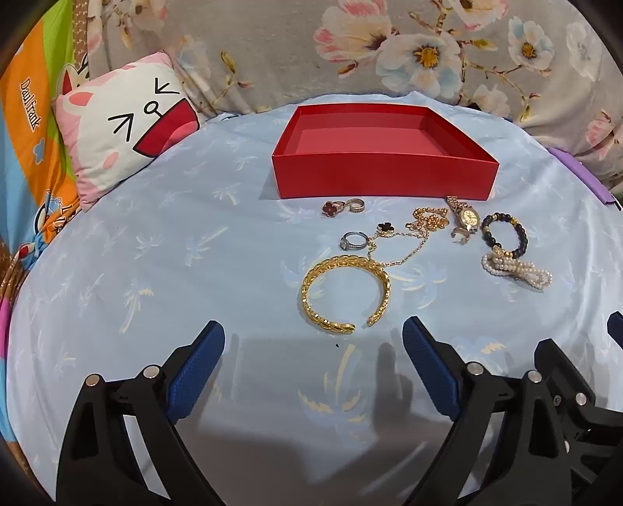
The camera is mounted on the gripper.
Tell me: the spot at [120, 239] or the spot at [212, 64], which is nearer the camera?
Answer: spot at [120, 239]
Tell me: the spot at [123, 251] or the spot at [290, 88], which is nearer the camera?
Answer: spot at [123, 251]
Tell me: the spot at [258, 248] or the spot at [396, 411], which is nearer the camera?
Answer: spot at [396, 411]
